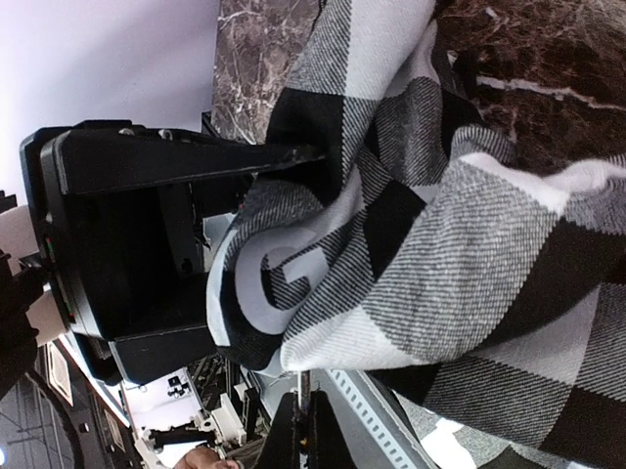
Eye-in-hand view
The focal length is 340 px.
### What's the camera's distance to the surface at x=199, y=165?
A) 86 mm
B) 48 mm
A

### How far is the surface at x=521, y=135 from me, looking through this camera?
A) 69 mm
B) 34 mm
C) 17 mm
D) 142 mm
D

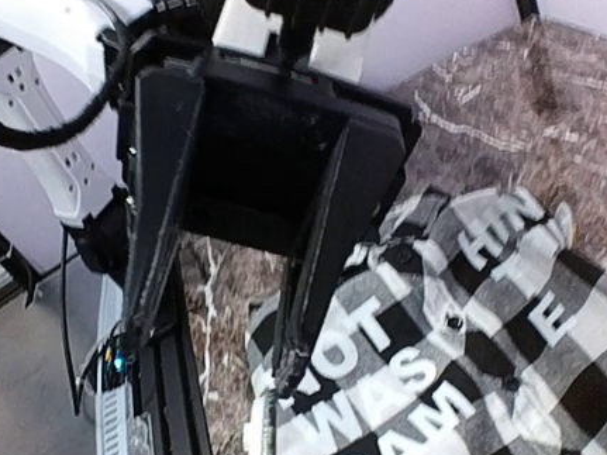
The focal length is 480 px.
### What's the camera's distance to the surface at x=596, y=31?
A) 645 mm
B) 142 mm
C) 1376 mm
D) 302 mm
A

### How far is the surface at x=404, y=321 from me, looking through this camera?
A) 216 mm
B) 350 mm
B

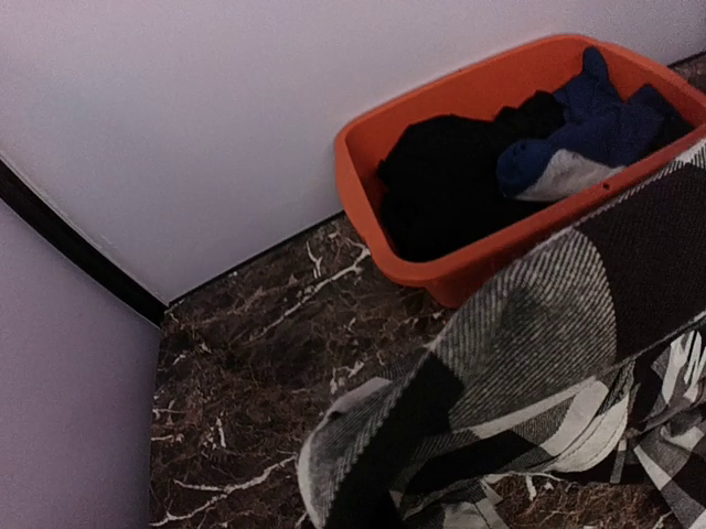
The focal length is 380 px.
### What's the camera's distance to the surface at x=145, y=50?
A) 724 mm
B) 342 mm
B

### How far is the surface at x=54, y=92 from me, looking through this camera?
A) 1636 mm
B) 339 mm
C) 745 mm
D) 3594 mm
B

